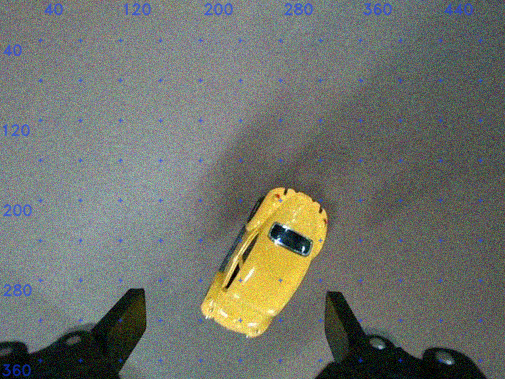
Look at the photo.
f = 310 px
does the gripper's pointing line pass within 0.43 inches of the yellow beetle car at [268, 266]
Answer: nope
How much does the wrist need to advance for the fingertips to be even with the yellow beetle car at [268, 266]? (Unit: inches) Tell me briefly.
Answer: Roughly 0.5 inches ahead of the tips.
